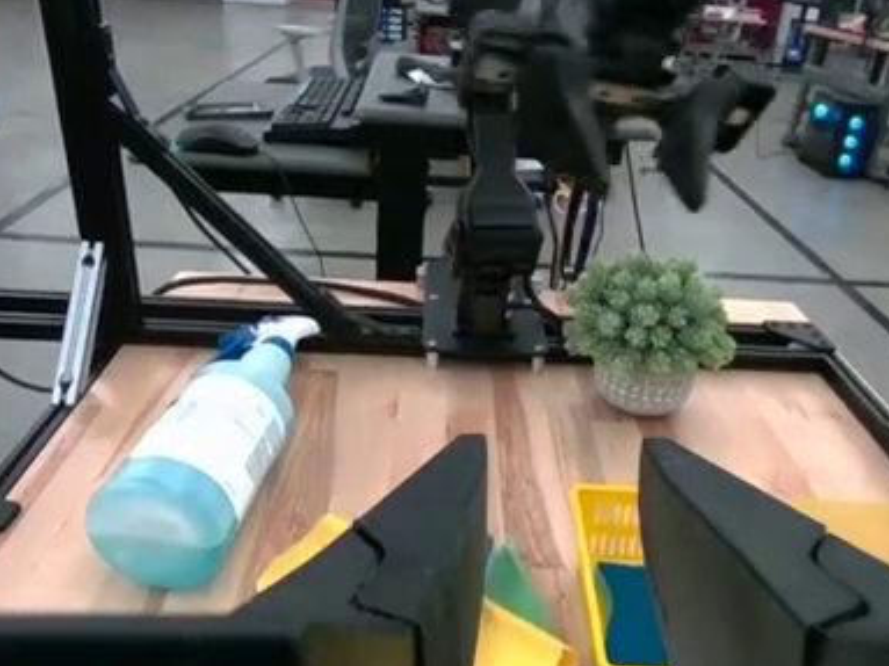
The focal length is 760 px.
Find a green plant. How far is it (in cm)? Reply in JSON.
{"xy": [646, 326], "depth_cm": 64.6}
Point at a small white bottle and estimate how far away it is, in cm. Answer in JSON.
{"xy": [165, 509], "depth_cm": 45.6}
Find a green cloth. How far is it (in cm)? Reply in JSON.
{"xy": [507, 581], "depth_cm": 49.8}
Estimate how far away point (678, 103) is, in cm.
42.7
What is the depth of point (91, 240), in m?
0.698
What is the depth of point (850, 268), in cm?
352.2
